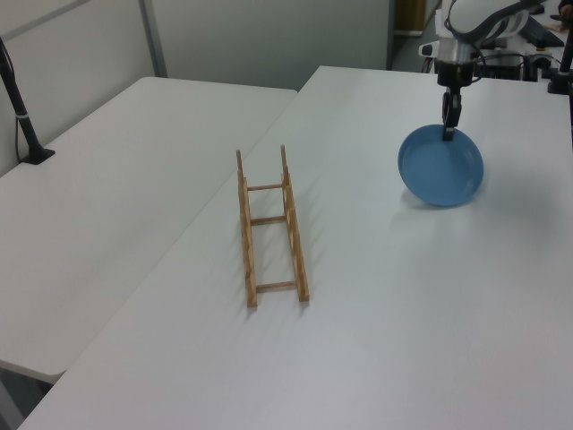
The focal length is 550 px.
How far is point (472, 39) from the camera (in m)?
1.048
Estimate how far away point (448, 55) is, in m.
1.174
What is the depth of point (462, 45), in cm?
115.3
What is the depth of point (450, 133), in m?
1.258
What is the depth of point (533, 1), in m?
0.949
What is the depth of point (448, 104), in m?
1.233
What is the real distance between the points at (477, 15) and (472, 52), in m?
0.159
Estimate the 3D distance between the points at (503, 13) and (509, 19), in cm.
7.2
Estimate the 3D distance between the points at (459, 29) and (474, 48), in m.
0.136
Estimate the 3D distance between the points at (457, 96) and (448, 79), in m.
0.042
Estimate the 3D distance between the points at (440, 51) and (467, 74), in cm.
7.7
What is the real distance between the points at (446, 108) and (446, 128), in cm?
4.9
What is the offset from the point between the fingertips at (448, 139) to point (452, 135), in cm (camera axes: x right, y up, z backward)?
0.4, 0.5, 2.3
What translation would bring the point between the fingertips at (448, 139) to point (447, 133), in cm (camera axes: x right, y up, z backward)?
-0.9, 0.9, 2.2
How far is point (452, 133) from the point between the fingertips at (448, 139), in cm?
2.6
